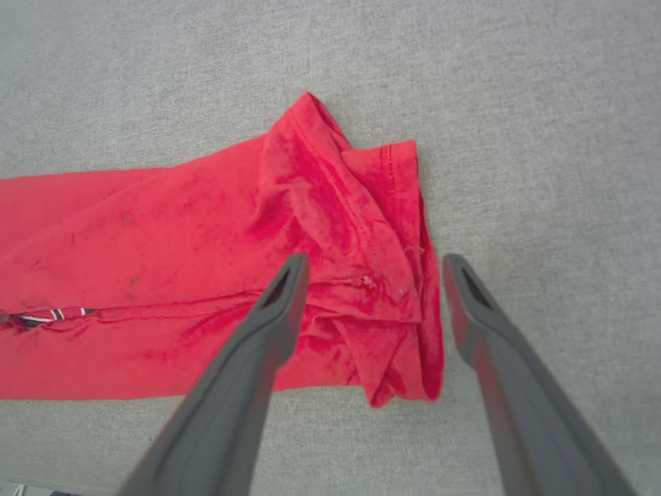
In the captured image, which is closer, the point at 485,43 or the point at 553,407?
the point at 553,407

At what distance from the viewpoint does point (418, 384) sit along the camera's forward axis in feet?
0.514

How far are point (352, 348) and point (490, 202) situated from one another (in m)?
0.100

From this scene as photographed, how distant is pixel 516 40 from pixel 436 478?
0.236 metres

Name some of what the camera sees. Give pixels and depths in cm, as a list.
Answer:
- garment [345,228]: 16.4 cm

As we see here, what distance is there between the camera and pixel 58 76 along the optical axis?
0.292 metres

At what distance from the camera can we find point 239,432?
6.4 centimetres

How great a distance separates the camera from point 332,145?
17.1 centimetres

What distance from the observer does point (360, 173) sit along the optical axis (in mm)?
170

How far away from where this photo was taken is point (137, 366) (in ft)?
0.695

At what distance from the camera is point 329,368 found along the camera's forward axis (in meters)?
0.172

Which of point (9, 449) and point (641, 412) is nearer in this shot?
point (641, 412)

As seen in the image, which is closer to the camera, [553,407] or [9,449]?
[553,407]

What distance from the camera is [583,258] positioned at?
147 millimetres

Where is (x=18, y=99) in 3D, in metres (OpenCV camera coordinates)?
(-0.267, -0.127, 0.305)

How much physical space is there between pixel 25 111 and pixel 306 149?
27.7 cm

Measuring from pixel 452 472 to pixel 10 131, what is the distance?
41.0 centimetres

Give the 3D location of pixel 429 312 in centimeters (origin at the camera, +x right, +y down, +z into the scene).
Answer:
(4.9, 3.2, 16.2)
